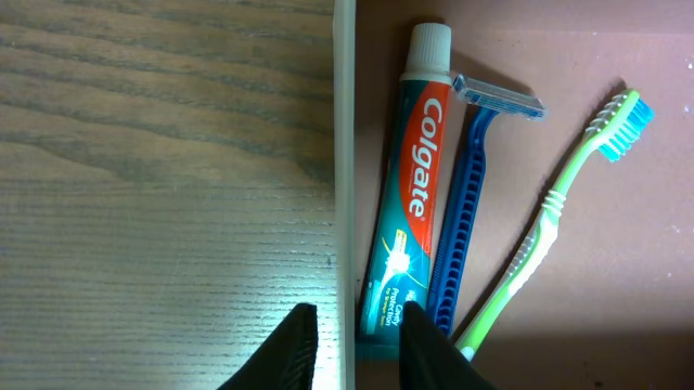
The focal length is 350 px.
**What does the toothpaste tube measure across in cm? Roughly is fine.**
2 cm

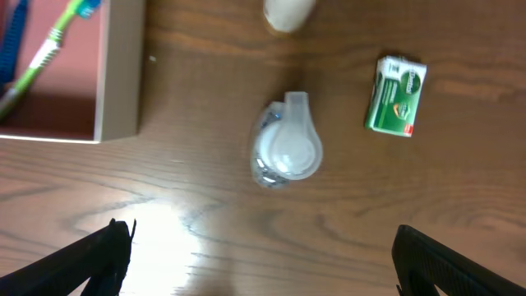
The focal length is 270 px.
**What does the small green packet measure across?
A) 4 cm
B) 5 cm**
B) 5 cm

